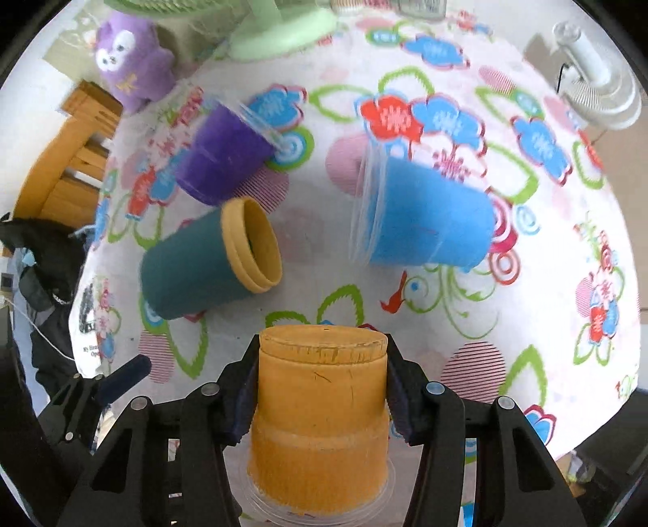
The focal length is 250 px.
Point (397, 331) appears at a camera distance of 16.7 centimeters.
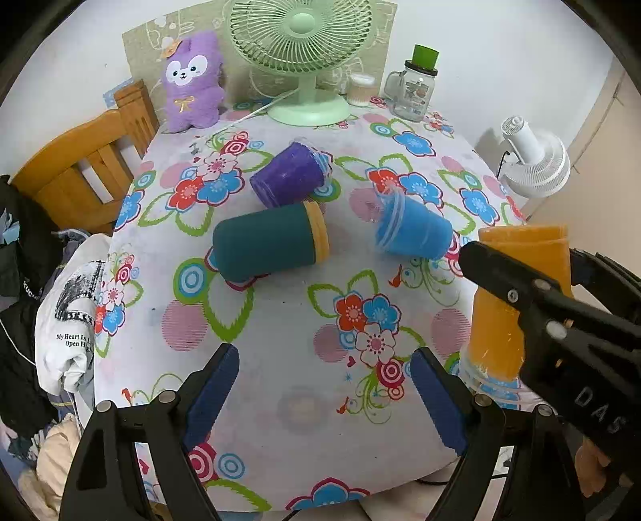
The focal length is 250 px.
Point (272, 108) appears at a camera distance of 40.7 centimeters.
